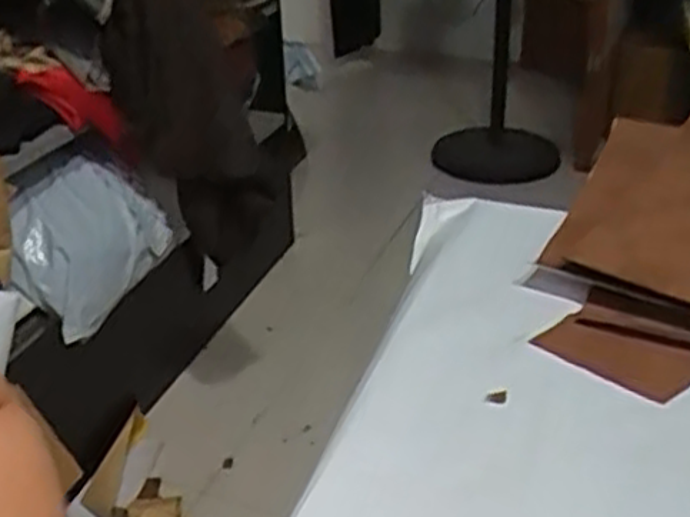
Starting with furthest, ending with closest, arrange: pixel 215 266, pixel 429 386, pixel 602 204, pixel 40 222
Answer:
pixel 215 266
pixel 40 222
pixel 429 386
pixel 602 204

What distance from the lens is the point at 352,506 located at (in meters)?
0.972

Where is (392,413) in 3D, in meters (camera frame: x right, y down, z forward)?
(0.045, 0.149, 0.901)

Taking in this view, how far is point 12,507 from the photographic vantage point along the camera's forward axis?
1.138 ft

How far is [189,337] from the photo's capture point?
142.6 cm

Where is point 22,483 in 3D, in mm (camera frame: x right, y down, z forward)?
(-123, 86, 353)

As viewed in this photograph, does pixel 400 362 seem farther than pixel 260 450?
No

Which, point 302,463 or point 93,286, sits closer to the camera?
point 93,286

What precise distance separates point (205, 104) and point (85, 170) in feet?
0.636

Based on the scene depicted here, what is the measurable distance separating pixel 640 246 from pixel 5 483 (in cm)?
49.3

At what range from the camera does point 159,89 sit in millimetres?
1186

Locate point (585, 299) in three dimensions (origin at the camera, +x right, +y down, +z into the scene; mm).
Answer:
(139, 24, 546)

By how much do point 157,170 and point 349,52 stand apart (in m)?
0.747

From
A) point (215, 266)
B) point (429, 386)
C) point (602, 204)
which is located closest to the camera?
point (602, 204)

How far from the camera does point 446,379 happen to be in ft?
2.582

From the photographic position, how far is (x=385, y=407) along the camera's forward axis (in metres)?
0.906

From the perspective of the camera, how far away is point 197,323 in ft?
4.607

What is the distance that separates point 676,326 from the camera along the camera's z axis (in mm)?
493

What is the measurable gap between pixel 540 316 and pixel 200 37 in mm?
705

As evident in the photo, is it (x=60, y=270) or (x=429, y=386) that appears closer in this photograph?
(x=429, y=386)

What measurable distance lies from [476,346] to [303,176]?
3.846 feet

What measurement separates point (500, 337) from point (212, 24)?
2.103 feet

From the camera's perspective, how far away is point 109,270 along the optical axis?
1.208 metres
